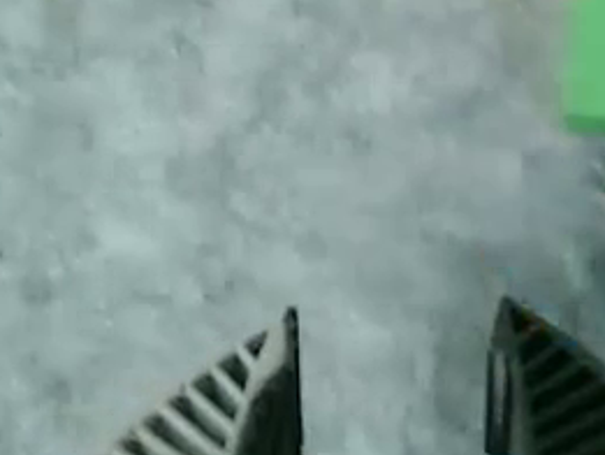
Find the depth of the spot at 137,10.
It's roughly 8.0 in from the lens.

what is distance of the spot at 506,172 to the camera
Roughly 6.6 in from the viewpoint.

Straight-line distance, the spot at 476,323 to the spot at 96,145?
Best guess: 3.2 in.

